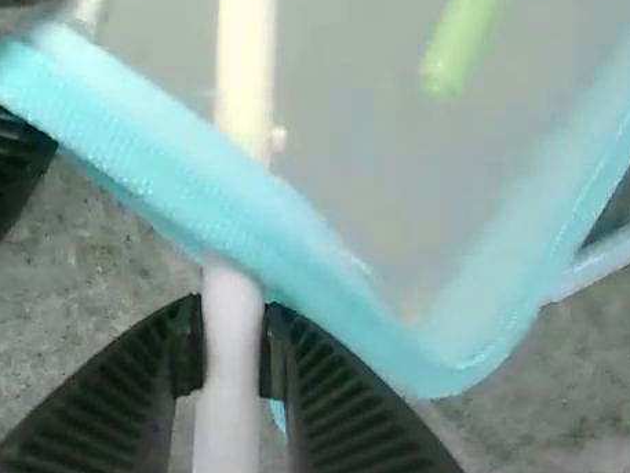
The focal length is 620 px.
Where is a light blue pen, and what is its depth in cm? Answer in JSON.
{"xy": [629, 242], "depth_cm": 22.7}
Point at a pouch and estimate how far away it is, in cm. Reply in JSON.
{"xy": [374, 95], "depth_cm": 20.3}
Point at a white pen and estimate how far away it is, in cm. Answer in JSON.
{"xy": [228, 455], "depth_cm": 13.1}
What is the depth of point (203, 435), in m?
0.131
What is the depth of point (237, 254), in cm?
13.5
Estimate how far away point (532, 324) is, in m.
0.240
